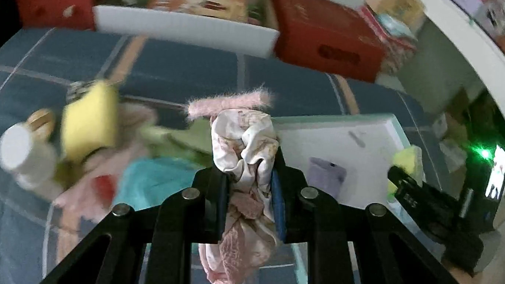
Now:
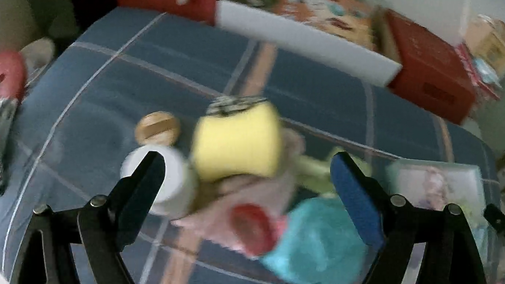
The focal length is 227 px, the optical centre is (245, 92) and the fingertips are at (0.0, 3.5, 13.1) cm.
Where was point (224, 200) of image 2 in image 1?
[88, 176]
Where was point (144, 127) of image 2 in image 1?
[29, 124]
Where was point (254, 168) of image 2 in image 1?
[98, 140]
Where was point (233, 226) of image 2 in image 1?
[100, 201]
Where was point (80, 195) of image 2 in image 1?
out of view
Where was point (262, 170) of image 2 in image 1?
[103, 141]
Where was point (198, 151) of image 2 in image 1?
[63, 135]
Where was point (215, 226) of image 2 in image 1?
[84, 201]
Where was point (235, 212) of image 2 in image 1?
[98, 186]
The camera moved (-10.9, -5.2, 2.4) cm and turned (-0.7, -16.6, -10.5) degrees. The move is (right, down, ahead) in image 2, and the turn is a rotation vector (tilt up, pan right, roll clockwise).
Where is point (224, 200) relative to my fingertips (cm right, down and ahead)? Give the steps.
Same point in image 1: (88, 176)
Lens distortion: too large to triangulate
Depth ≈ 22.8 cm
Right of the camera ≈ -2.3 cm
Down from the camera ≈ 11.8 cm
Offset = (right, down, depth) - fingertips = (-2.3, 11.8, 22.8) - (0.0, 3.5, 13.1) = (-2.3, 8.3, 9.7) cm
Would closing now pinch that exact spot? no
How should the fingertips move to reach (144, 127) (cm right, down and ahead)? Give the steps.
Same point in image 1: (29, 124)
Lens distortion: too large to triangulate
Depth ≈ 26.3 cm
Right of the camera ≈ -12.6 cm
Down from the camera ≈ 4.4 cm
Offset = (right, down, depth) - fingertips = (-12.6, 4.4, 26.3) - (0.0, 3.5, 13.1) = (-12.6, 0.9, 13.2) cm
Would closing now pinch that exact spot? no
